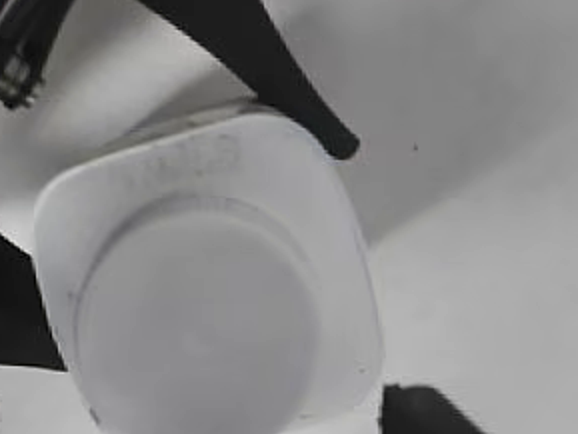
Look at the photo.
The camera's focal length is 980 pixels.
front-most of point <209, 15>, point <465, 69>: Point <209, 15>.
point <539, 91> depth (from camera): 275 millimetres.
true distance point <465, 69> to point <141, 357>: 157 millimetres.
